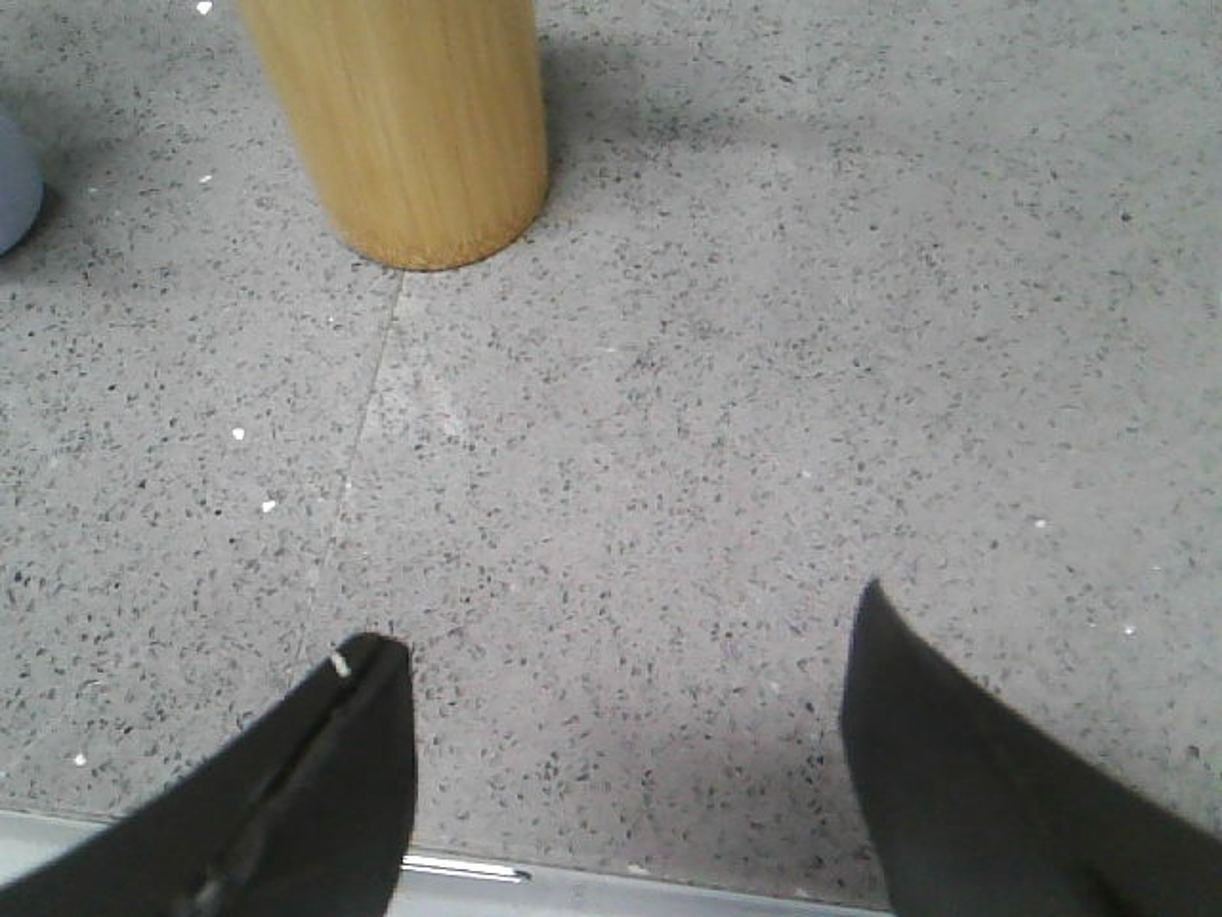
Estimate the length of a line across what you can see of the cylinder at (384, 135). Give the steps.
True size ≈ 7.8 cm
Edge pixels: (293, 135), (545, 135)
Apparent size = 545 - 293 = 252 px
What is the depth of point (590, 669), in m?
0.250
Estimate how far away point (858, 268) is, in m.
0.309
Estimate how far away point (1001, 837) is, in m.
0.074
